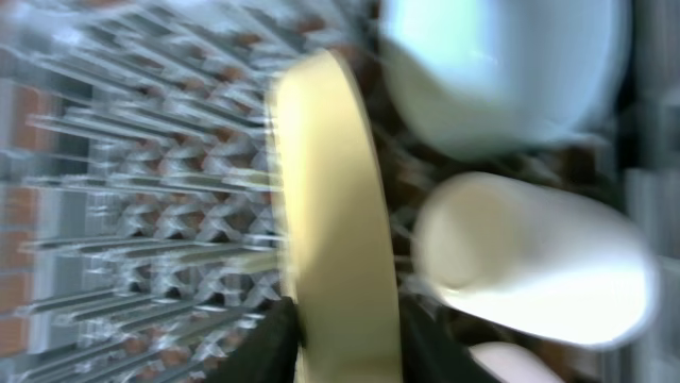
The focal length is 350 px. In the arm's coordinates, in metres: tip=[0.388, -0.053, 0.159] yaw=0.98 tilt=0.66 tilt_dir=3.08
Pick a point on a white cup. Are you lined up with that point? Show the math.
White cup: pixel (534, 260)
Where the gripper would land if lowered vertically: (338, 314)
Error right in the image ≈ 0.055 m
Error up in the image ≈ 0.013 m
Image right, in the arm's axes = (cos(yaw), sin(yaw)) = (cos(0.98), sin(0.98)) = (0.557, 0.830)
Image up, in the arm's axes = (-sin(yaw), cos(yaw)) = (-0.830, 0.557)
Move = error right × image right + error up × image up = 0.055 × (0.557, 0.830) + 0.013 × (-0.830, 0.557) = (0.020, 0.053) m
Target = tip + move = (0.388, -0.053) + (0.020, 0.053) = (0.408, 0.000) m
Length of the move = √(0.020² + 0.053²) = 0.057 m
Lined up (within 0.02 m)? 0.057 ≥ 0.02, so no
